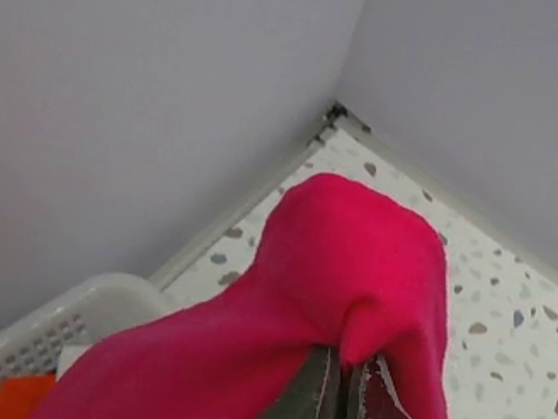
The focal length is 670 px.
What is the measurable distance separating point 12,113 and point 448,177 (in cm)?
51.8

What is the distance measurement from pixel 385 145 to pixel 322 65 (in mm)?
134

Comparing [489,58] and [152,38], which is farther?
[489,58]

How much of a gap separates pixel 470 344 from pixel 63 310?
39.0cm

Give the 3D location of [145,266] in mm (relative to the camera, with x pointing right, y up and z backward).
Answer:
(-127, -56, -667)

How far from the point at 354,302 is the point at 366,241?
0.017m

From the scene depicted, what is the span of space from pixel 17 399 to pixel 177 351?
1.221ft

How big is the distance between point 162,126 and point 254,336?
0.419 meters

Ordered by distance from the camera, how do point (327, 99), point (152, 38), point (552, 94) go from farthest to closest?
point (327, 99) → point (552, 94) → point (152, 38)

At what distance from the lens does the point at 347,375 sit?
0.122 metres

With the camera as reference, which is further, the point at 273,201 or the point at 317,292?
the point at 273,201

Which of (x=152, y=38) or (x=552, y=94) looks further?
(x=552, y=94)

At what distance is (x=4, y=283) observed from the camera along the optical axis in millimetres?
498

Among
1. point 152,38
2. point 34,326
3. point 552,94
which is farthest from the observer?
point 552,94

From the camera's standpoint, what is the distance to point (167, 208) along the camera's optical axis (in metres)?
0.640

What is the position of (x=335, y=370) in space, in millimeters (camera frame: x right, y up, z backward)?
(11, -31, -124)

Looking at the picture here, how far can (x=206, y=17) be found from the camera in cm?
49.1

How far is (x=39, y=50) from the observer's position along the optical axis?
38.2 cm

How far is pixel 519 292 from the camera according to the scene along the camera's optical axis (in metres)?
0.709

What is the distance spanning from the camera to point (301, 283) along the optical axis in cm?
13.8

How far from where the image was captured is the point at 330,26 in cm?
68.5

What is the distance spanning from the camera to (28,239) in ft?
1.603

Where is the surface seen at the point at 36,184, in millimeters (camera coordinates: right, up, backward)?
(-154, 15, -458)
